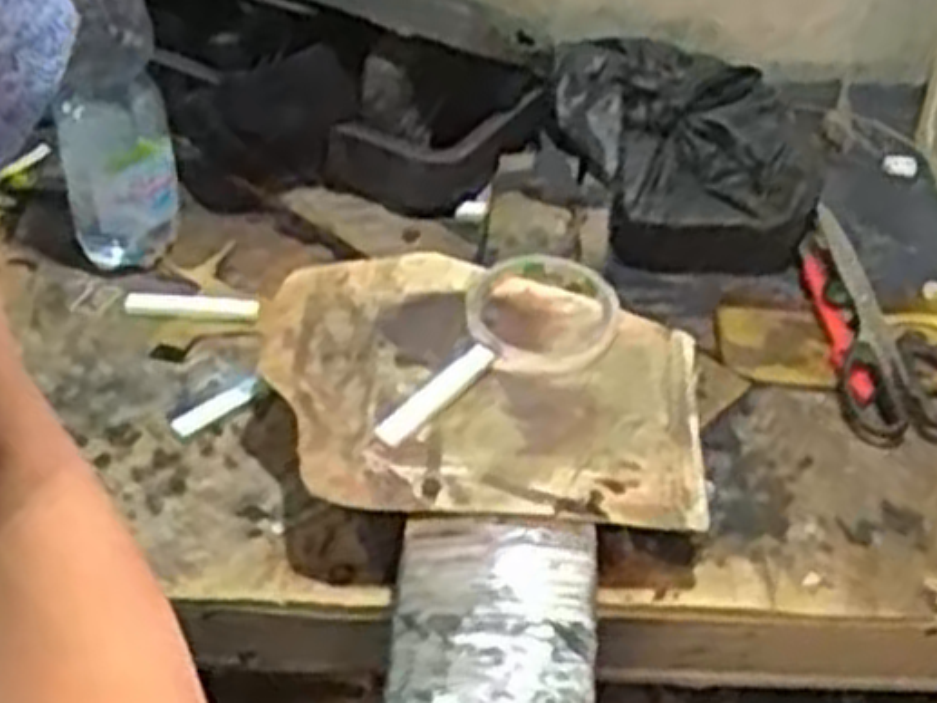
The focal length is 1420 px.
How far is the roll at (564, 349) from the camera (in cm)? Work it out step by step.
Opposite edges: (465, 312), (620, 312)
Real size ≈ 8.7 cm
Size in pixels = 620 - 465 = 155 px
Depth = focal length × real size / size in pixels = 1420 × 8.7 / 155 = 79.7 cm
